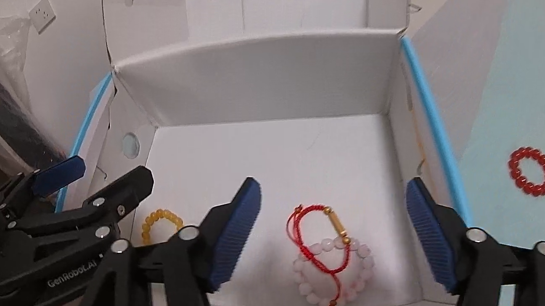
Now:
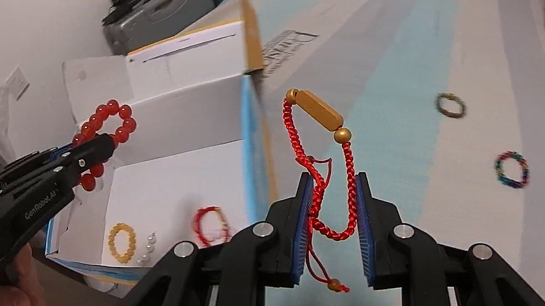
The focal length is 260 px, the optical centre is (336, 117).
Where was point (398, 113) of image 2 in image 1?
[521, 115]
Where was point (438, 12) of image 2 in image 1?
[532, 13]
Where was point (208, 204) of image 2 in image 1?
[309, 200]
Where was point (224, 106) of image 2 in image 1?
[354, 69]
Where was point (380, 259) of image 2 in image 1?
on the gripper
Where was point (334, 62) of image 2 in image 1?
[448, 42]
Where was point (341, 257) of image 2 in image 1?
hidden
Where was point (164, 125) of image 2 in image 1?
[253, 80]
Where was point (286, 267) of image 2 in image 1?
on the gripper
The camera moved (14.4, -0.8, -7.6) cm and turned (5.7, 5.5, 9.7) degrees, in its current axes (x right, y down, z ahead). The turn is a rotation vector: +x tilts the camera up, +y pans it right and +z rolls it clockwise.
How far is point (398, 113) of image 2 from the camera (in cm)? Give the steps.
Same point in image 1: (521, 115)
Lens distortion: too large to triangulate
Depth ≈ 42.1 cm
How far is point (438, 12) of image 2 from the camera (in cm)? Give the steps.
Same point in image 1: (532, 13)
Lens distortion: too large to triangulate
Depth ≈ 69.8 cm
